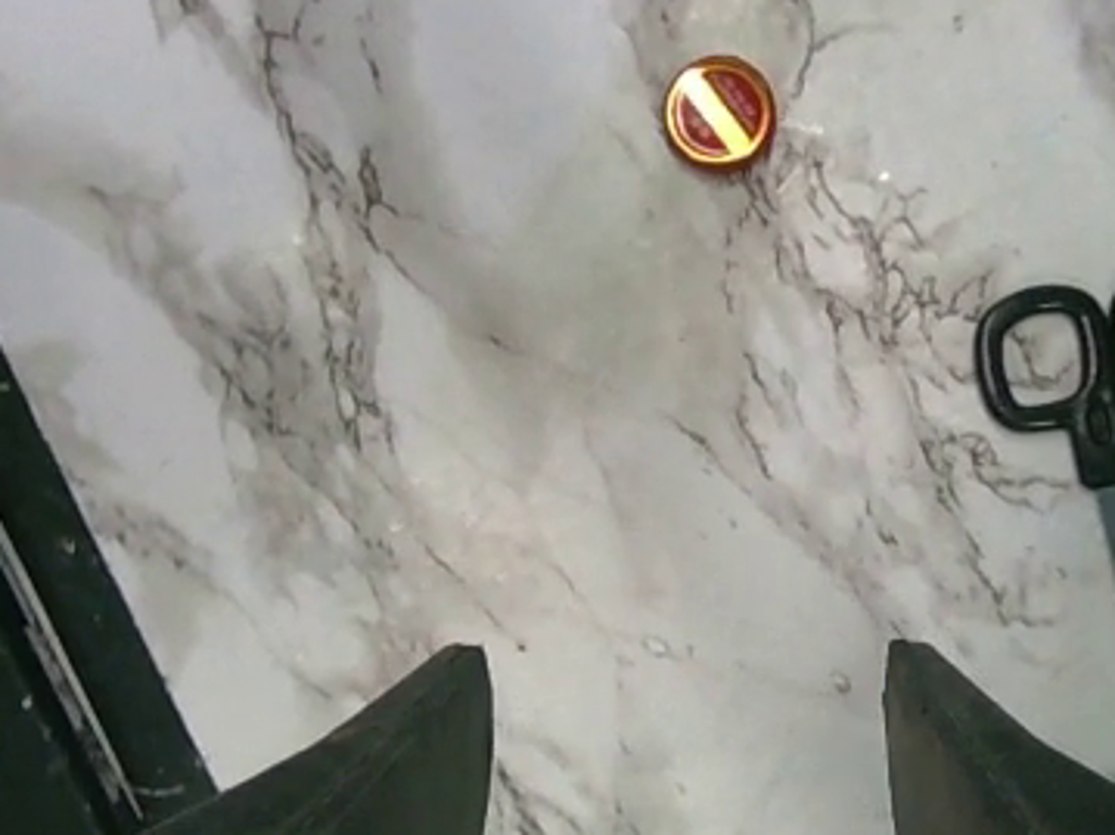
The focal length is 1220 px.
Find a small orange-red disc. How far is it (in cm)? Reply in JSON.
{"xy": [715, 100], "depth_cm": 27.6}
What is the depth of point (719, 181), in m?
0.285
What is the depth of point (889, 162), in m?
0.283
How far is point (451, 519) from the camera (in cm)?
29.2
